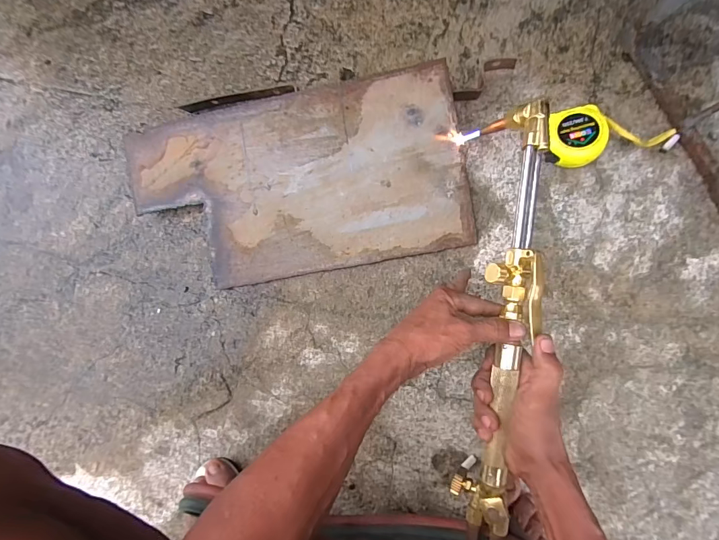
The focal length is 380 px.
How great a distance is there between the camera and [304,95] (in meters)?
0.546

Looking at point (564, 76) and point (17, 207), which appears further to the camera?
point (17, 207)

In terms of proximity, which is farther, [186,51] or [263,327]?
[186,51]

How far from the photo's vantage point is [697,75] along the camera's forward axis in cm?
51.5

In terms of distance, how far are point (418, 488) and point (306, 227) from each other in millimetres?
384

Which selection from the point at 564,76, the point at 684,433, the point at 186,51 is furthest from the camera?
the point at 186,51

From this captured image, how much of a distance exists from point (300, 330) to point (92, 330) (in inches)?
13.18

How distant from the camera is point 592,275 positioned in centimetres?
50.6

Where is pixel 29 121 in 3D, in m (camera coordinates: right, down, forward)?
(-0.562, -0.253, 0.655)

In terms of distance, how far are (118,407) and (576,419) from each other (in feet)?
2.112

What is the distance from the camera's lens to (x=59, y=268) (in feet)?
2.042

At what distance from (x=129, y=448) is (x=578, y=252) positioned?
0.694m

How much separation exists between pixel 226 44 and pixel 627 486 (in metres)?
0.843

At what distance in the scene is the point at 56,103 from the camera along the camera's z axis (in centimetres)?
65.0

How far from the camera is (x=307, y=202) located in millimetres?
553

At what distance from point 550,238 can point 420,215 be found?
6.99 inches

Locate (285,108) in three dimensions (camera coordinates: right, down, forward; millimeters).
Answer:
(-106, -232, 549)

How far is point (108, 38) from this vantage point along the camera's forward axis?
0.650 meters

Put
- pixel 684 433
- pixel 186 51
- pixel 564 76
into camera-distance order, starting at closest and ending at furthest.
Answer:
1. pixel 684 433
2. pixel 564 76
3. pixel 186 51

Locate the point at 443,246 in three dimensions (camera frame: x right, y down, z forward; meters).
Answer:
(0.117, -0.032, 0.534)

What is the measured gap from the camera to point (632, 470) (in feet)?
1.533

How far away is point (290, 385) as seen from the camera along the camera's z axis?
1.798 ft

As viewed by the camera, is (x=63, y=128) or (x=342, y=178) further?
(x=63, y=128)
